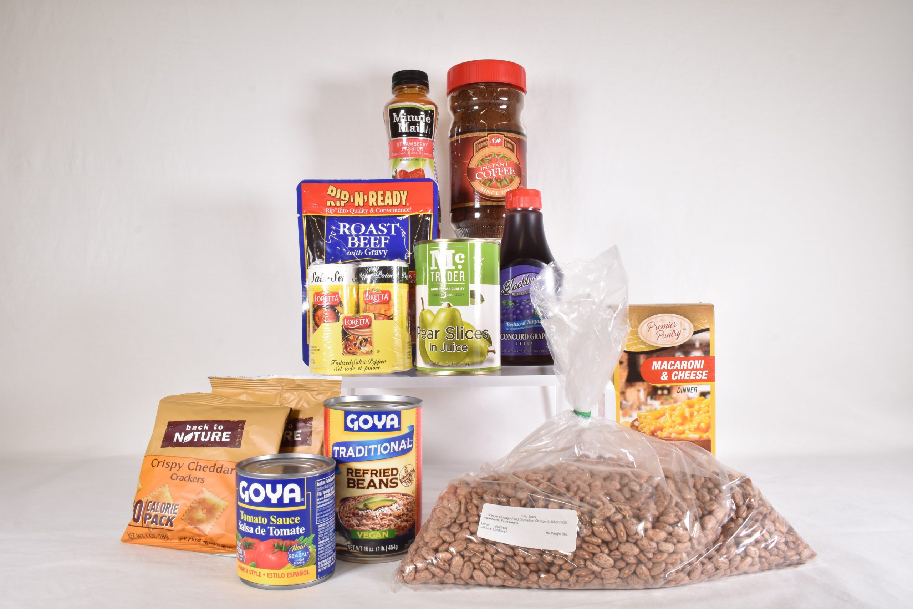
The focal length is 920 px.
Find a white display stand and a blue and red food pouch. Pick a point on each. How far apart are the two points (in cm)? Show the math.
White display stand: at (467, 382), depth: about 71.0 cm
Blue and red food pouch: at (362, 228), depth: about 78.2 cm
Offset across the image: about 15.4 cm
Depth offset = 78.2 - 71.0 = 7.2 cm
Straight-line distance = sqrt(offset across the image^2 + depth offset^2) = sqrt(15.4^2 + 7.2^2) = 17.0 cm
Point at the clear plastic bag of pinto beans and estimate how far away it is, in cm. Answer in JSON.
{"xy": [595, 481], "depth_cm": 63.2}
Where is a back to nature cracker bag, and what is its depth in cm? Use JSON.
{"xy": [199, 470], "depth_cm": 70.0}
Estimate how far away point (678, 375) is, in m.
0.81
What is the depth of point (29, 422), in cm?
95.0
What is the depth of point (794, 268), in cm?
94.9
